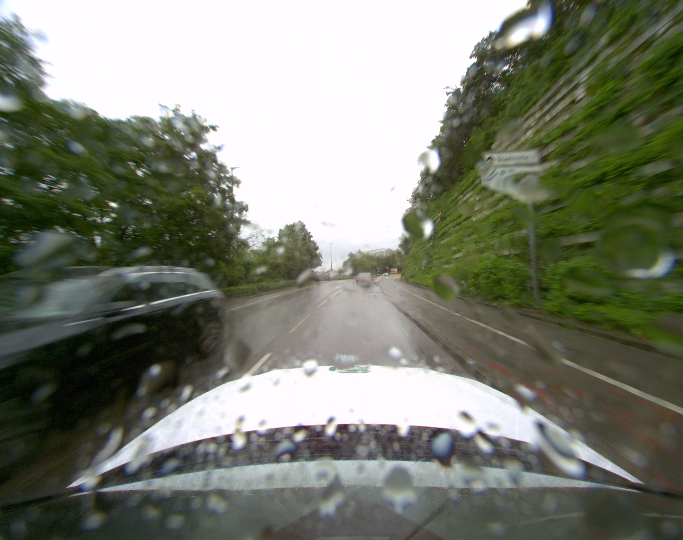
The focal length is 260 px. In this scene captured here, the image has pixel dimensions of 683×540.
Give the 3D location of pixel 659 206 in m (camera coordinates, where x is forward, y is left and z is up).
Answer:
(4.93, -6.04, 1.17)

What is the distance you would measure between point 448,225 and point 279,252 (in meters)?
18.3

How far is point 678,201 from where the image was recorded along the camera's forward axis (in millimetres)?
4719

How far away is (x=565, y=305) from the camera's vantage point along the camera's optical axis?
558 cm

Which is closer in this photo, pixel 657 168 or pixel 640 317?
pixel 640 317

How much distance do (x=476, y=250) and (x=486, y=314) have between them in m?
5.89

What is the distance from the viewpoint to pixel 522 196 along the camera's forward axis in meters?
9.86

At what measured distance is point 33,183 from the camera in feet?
18.3

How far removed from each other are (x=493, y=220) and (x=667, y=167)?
5832 mm

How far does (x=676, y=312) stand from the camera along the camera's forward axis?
4422 mm

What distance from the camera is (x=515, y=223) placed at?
951 centimetres

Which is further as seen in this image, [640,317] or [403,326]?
[403,326]

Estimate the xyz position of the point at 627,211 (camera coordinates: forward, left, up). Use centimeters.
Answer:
(546, -601, 121)

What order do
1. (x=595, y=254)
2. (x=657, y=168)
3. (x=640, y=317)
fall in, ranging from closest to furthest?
(x=640, y=317)
(x=657, y=168)
(x=595, y=254)

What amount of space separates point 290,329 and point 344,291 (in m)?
12.6

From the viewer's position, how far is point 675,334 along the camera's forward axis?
4012mm

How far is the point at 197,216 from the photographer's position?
420 inches

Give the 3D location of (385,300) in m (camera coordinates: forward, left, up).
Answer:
(13.04, -2.00, -1.59)

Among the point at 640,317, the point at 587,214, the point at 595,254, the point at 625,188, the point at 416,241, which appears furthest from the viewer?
the point at 416,241

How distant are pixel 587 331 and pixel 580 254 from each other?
9.08 ft

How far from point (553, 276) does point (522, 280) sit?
1228mm

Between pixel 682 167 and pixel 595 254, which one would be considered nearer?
pixel 682 167

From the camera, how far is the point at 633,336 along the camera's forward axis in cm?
419
